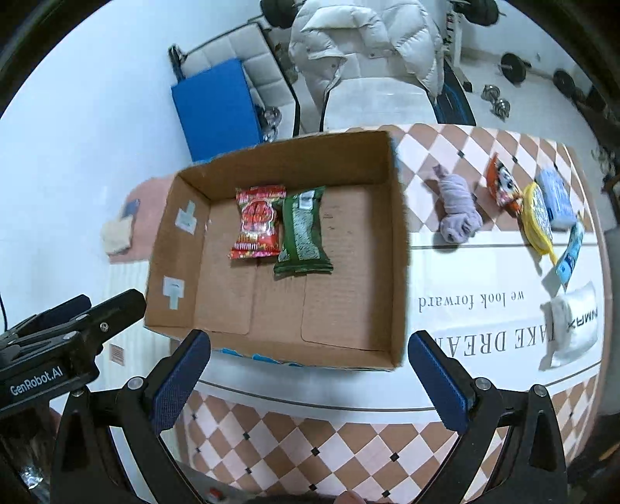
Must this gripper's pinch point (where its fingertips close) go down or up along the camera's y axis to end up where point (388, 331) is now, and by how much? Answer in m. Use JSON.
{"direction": "down", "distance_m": 0.052}

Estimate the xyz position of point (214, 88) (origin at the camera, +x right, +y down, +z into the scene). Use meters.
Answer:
(-0.351, -0.647, 0.662)

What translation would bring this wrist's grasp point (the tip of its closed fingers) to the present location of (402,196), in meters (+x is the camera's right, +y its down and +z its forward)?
(0.090, -0.100, 0.082)

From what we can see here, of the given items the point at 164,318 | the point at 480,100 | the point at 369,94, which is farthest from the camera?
the point at 480,100

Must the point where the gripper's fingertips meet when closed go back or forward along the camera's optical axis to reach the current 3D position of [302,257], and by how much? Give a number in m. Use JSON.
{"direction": "forward", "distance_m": 0.179}

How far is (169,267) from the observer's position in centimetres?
33.5

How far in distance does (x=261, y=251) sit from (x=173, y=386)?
0.908ft

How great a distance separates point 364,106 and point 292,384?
0.90m

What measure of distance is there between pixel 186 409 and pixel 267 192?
0.43 meters

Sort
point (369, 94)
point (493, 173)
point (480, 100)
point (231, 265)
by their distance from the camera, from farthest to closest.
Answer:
point (480, 100)
point (369, 94)
point (231, 265)
point (493, 173)

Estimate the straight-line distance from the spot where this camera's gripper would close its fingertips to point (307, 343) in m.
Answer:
0.20

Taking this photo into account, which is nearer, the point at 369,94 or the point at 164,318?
the point at 164,318

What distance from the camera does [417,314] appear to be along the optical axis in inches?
11.30

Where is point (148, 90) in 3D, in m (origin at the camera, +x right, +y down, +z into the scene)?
(-0.580, -0.626, 0.544)

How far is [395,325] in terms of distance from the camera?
257mm

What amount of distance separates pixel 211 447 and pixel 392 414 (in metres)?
0.34

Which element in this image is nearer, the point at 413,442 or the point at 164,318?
the point at 413,442

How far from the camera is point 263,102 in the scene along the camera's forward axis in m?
0.84

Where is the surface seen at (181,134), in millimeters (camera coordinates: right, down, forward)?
(-509, -516, 761)

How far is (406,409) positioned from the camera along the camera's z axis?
26.0 centimetres

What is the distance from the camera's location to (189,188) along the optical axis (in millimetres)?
363

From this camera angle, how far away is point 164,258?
326 mm

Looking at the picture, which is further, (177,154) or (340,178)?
(177,154)

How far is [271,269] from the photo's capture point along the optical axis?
355mm

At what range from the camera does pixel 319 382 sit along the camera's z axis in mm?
305

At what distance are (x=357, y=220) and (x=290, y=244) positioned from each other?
0.336ft

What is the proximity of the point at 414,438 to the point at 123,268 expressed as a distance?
729 mm
